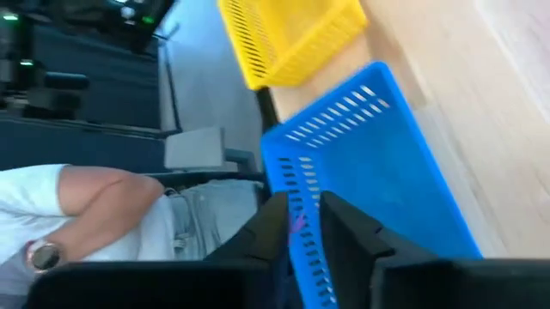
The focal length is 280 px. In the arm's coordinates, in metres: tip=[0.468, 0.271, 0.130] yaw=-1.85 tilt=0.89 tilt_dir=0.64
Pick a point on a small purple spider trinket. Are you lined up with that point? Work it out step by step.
Small purple spider trinket: pixel (299, 225)
Spot straight below the gripper: (419, 197)
Error right in the picture ≈ -0.068 m
Error up in the picture ≈ -0.021 m
Picture right, in the arm's axes = (cos(yaw), sin(yaw)) = (cos(-1.85), sin(-1.85)) = (-0.276, -0.961)
Picture up, in the arm's axes = (-sin(yaw), cos(yaw)) = (0.961, -0.276)
Move = error right * picture right + error up * picture up = -0.068 * (-0.276, -0.961) + (-0.021) * (0.961, -0.276) = (-0.001, 0.071) m
Target = tip + move = (0.468, 0.271) + (-0.001, 0.071) = (0.467, 0.342) m
Length of the move = sqrt((-0.001)^2 + 0.071^2) = 0.071 m
Lined up (within 0.02 m)? 0.071 >= 0.02, so no
